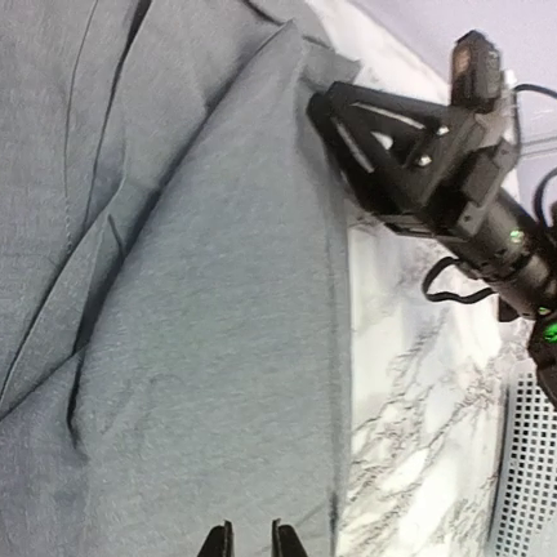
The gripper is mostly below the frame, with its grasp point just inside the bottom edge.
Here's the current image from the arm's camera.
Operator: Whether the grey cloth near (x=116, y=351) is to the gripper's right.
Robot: no
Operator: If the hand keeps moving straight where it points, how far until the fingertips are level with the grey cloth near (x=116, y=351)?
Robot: about 77 mm
